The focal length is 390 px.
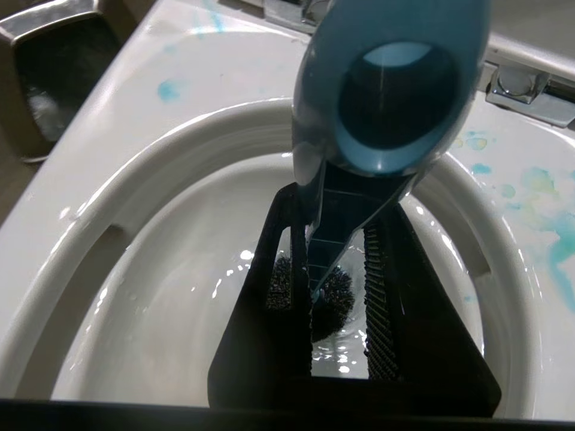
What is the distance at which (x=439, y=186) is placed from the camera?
0.905 feet

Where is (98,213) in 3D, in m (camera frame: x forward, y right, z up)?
(0.255, -0.124, 0.001)

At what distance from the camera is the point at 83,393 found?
271 millimetres

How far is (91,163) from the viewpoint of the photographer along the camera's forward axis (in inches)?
10.03

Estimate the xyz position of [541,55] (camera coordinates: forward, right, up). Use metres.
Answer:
(0.227, 0.154, 0.097)

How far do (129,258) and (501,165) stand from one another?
0.28 meters

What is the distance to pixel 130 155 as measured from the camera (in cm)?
25.8

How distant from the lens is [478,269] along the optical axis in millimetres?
280

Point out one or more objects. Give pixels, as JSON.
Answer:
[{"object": "toilet brush", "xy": [385, 96]}]

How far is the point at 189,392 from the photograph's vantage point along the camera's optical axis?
13.08 inches

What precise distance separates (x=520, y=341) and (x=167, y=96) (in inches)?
10.92

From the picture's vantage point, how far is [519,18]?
0.22m

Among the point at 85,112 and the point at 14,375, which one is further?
the point at 85,112

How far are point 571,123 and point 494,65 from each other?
67 millimetres

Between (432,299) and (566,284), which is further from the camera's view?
(566,284)

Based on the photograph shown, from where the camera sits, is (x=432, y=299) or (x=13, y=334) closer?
(x=432, y=299)

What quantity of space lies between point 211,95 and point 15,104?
0.29m

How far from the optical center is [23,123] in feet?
1.35
